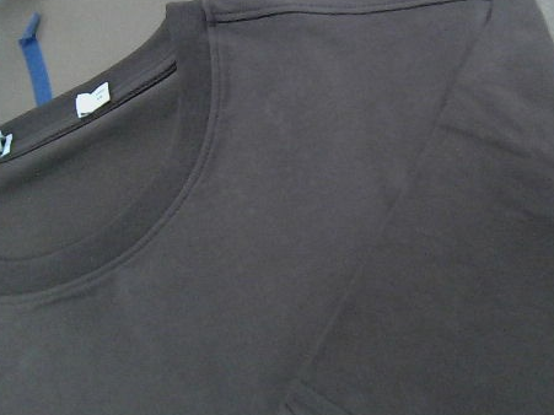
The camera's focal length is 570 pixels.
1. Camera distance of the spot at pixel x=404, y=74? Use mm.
Roughly 236 mm from the viewpoint.
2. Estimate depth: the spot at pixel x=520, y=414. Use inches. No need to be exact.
Estimated at 8 in.
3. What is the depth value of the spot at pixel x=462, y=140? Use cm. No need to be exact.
Roughly 22 cm from the viewpoint.
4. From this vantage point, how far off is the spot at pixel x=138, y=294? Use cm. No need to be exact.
Maybe 25 cm.
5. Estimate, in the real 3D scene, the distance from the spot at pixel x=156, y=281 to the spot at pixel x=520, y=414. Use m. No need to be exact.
Roughly 0.15 m in a straight line.
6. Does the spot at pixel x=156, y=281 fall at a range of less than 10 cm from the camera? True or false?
False
